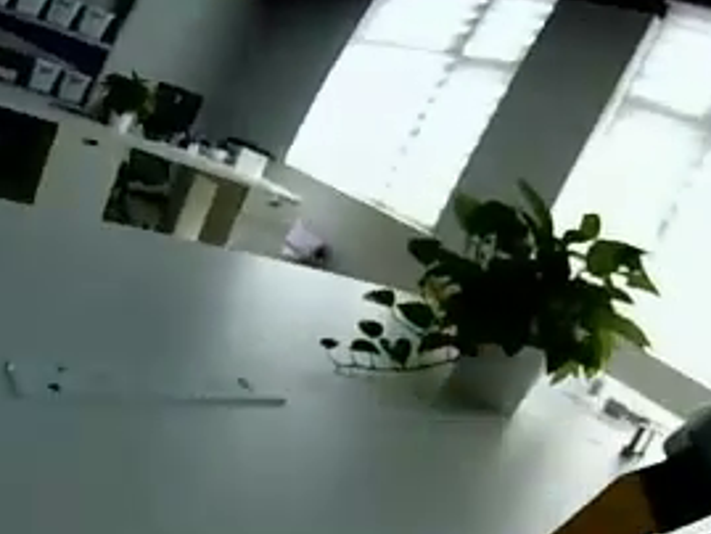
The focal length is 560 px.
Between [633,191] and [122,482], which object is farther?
[633,191]

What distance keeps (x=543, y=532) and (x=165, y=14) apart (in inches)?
219.38

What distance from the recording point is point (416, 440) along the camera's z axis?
0.627 m

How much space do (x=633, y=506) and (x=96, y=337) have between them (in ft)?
1.771

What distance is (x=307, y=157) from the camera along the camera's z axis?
14.229 feet

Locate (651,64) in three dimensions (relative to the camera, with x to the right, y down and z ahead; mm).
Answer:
(1479, -1149, 2544)

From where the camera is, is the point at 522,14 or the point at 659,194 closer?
the point at 659,194

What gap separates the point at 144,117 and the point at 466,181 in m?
1.995

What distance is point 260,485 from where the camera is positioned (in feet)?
1.370

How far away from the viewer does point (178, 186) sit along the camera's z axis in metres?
3.989

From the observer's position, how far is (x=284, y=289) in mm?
1064

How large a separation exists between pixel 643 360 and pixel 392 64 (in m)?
2.795

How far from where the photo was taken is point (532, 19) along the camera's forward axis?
3.211m

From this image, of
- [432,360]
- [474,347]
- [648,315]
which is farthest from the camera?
[648,315]

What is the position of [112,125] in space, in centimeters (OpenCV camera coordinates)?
(-147.9, -87.4, 305.6)

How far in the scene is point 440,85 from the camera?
141.28 inches

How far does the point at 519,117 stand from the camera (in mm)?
2987

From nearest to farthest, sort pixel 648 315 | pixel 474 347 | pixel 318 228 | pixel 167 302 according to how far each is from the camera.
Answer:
pixel 167 302, pixel 474 347, pixel 648 315, pixel 318 228

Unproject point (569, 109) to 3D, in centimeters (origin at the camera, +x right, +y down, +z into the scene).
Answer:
(109.8, -88.3, 277.9)

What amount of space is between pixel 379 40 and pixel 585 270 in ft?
12.291

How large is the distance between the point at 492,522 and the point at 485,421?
307mm

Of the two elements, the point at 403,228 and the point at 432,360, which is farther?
the point at 403,228

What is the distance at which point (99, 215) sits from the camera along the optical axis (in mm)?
2750
